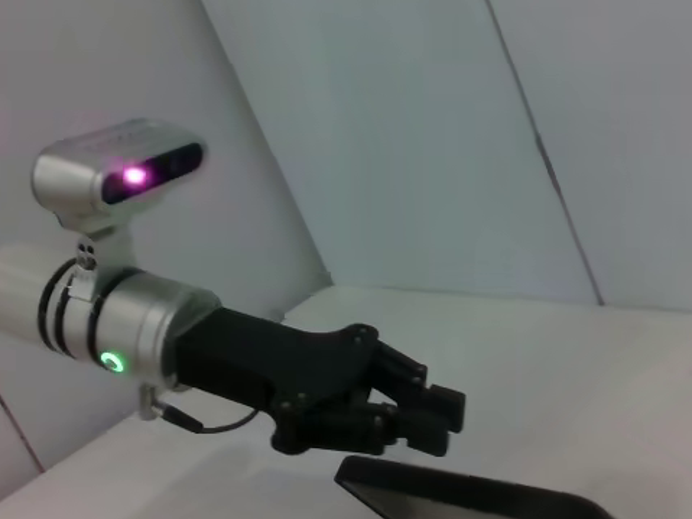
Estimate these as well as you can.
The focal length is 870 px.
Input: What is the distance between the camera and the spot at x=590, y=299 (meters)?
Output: 0.743 meters
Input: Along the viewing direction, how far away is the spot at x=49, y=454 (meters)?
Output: 0.963 meters
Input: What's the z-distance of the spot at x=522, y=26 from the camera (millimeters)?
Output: 660 millimeters
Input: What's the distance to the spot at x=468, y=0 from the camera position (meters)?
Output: 0.684 meters
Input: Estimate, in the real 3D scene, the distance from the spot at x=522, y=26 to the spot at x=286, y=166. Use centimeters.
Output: 41.6 centimeters
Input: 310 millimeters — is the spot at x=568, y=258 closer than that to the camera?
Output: no
